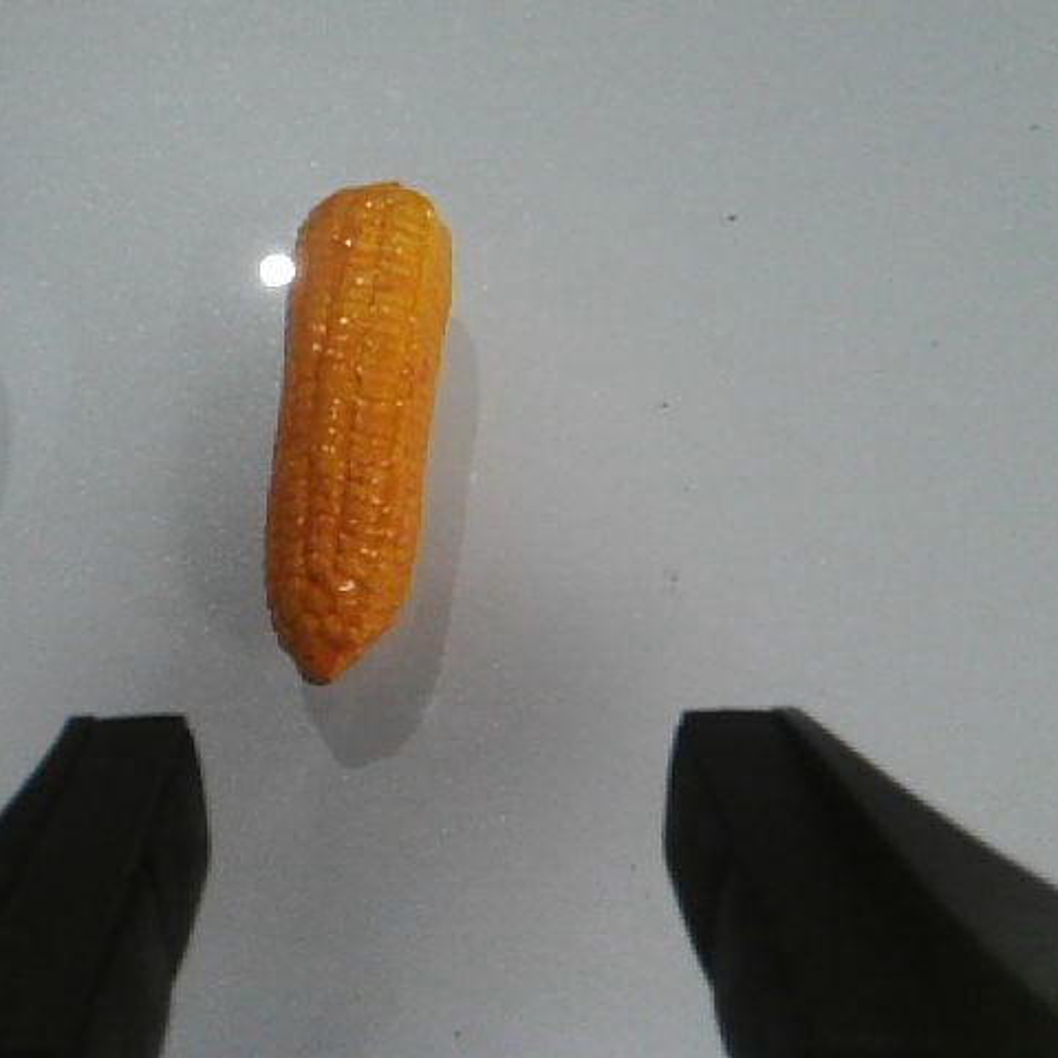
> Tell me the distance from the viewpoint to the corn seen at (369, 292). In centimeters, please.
27.8
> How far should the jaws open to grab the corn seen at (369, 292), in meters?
0.038
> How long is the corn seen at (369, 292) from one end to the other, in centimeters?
13.2
